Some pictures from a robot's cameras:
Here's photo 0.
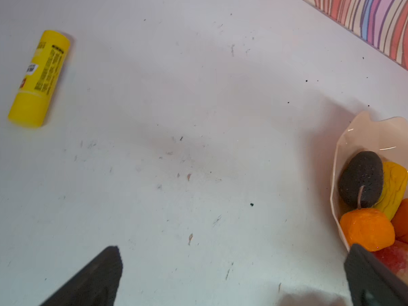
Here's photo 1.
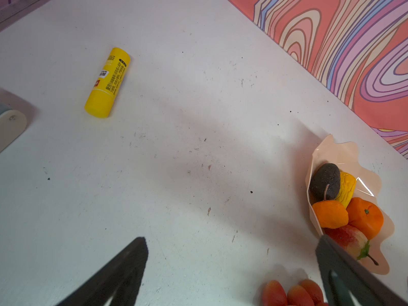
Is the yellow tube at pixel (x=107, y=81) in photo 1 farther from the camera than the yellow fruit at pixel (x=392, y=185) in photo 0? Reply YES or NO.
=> NO
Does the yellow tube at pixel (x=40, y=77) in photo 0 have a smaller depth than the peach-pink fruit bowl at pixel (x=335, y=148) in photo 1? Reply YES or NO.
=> YES
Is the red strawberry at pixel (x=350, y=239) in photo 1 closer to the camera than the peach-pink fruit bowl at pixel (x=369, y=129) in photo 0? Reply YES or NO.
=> YES
